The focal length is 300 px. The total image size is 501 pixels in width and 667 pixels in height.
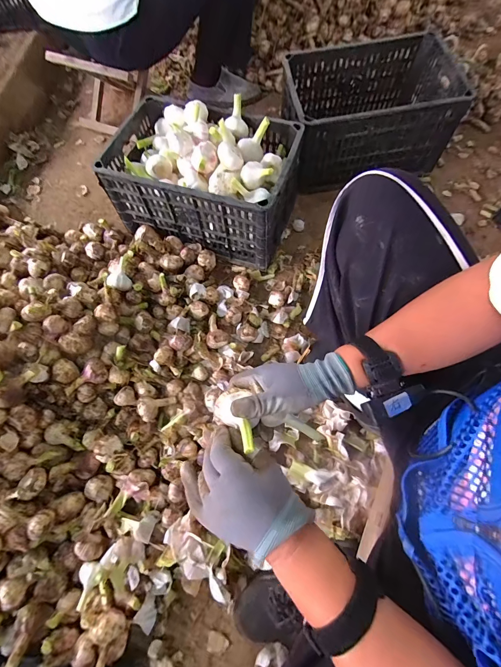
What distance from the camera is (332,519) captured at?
0.597 metres

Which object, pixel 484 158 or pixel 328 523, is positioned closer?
pixel 328 523

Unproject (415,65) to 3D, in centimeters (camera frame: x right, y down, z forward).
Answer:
(53.2, -86.2, 97.0)

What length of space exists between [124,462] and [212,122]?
0.881m

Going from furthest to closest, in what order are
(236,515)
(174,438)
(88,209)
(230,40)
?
(230,40) → (88,209) → (174,438) → (236,515)

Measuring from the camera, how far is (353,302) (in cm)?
42.7

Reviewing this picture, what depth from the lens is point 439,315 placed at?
335 mm

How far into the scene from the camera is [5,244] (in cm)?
83.2

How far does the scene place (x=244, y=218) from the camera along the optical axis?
27.60 inches

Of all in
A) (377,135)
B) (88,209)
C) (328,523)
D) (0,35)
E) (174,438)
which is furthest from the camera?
(0,35)

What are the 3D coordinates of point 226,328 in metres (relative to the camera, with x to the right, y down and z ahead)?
(-0.062, -0.013, 0.769)

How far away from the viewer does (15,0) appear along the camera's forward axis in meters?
1.150

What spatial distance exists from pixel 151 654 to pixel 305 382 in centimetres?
59.7

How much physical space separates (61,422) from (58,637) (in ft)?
1.198

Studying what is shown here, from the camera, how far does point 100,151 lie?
110.4cm

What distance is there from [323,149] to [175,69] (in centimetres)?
93.6

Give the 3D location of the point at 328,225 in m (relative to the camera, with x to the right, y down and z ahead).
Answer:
(0.123, -0.172, 0.478)

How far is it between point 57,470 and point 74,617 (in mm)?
260

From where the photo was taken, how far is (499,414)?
21.4cm

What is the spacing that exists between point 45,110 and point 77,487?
55.91 inches

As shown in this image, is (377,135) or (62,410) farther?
(377,135)

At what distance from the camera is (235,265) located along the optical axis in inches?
34.01

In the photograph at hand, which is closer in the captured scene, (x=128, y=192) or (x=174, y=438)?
(x=174, y=438)
